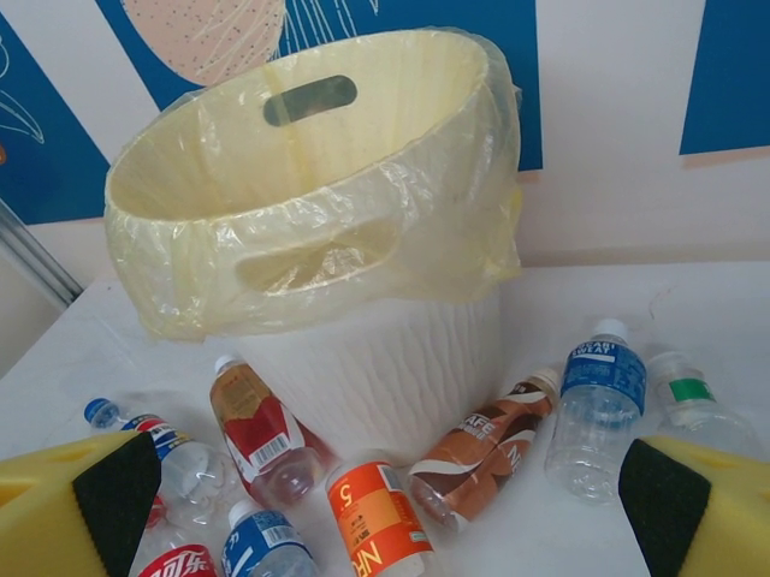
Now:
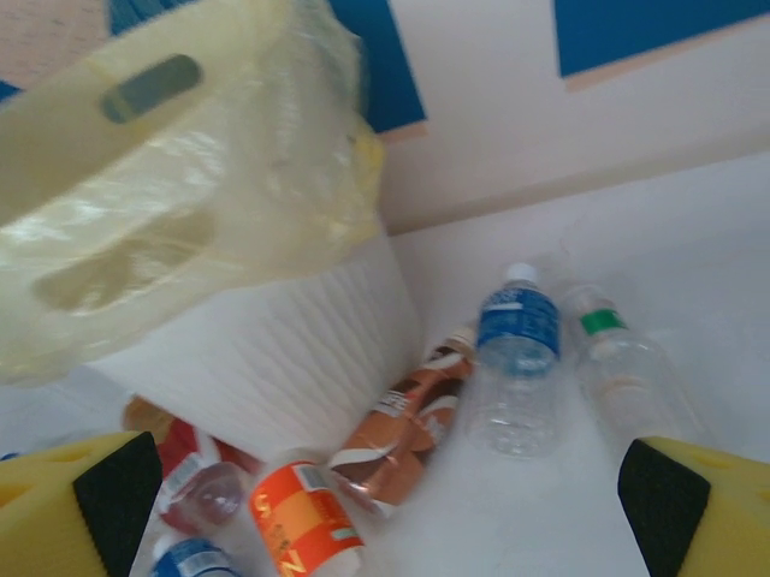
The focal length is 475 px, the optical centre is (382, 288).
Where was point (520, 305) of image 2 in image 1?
[612, 359]
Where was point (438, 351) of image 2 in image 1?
[522, 386]
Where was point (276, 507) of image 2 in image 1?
[359, 499]
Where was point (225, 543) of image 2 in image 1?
[293, 523]
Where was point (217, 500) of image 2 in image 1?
[292, 481]
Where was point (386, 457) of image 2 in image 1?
[470, 474]
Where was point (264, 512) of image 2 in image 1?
[346, 501]
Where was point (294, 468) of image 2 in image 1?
[378, 466]
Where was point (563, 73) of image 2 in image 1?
[682, 151]
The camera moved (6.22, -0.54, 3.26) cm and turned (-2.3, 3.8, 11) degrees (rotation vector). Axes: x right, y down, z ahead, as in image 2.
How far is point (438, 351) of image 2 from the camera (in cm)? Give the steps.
Match in image 1: (522, 386)
Lens distortion: small
Corrected for the turn = (522, 386) rotated by (2.3, -3.8, -11) degrees = (502, 340)
Disparity in x = 502 - 438 = 64 px
Pixels from centre = 502 - 382 = 120 px
Depth = (focal length * move right - pixels from centre * move ahead) / disparity = (475 * 6.22 - 120 * 3.26) / 64 = (2954.5 - 391.2) / 64 = 2563.3 / 64 = 40.1 cm
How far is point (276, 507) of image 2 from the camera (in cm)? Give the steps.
Match in image 1: (359, 499)
Lens distortion: small
Corrected for the turn = (359, 499) rotated by (2.3, -3.8, -11) degrees = (367, 481)
Disparity in x = 367 - 276 = 91 px
Pixels from centre = 367 - 382 = -15 px
Depth = (focal length * move right - pixels from centre * move ahead) / disparity = (475 * 6.22 - (-15) * 3.26) / 91 = (2954.5 - (-48.9)) / 91 = 3003.4 / 91 = 33.0 cm
